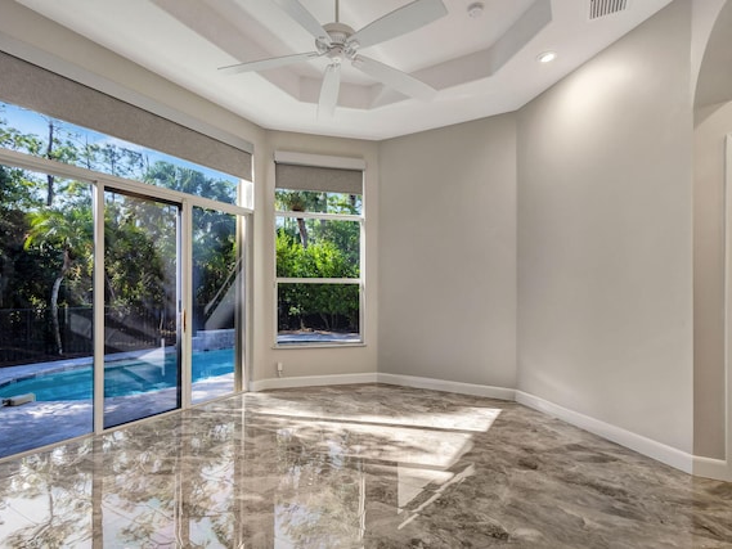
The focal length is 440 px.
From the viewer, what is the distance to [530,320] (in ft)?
14.9

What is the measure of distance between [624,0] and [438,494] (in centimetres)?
330

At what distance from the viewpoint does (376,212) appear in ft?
18.7

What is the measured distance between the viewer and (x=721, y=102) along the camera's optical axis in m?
2.85

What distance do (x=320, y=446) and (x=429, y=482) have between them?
96 cm

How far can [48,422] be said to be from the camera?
335 centimetres

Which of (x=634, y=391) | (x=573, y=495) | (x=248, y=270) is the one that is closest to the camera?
(x=573, y=495)

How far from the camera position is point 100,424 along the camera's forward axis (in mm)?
3616

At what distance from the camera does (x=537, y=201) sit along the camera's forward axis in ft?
14.6

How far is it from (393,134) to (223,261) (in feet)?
8.39

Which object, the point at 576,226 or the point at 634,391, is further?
the point at 576,226

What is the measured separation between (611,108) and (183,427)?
4.41 m

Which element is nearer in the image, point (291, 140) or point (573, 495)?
point (573, 495)

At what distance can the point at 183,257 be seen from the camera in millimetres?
4403

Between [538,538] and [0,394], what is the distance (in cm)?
350

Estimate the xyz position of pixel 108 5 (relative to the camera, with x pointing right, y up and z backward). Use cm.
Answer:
(-172, 180, -296)

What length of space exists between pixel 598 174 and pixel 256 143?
3.60 m

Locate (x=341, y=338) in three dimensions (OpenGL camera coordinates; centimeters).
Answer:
(-31, -82, -564)

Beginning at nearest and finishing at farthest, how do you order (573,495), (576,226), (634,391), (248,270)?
(573,495) < (634,391) < (576,226) < (248,270)

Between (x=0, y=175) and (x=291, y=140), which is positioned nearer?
(x=0, y=175)

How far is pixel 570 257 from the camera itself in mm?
3982

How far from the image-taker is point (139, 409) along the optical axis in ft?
13.1

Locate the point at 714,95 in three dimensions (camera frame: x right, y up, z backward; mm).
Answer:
(2215, 1138, -2852)
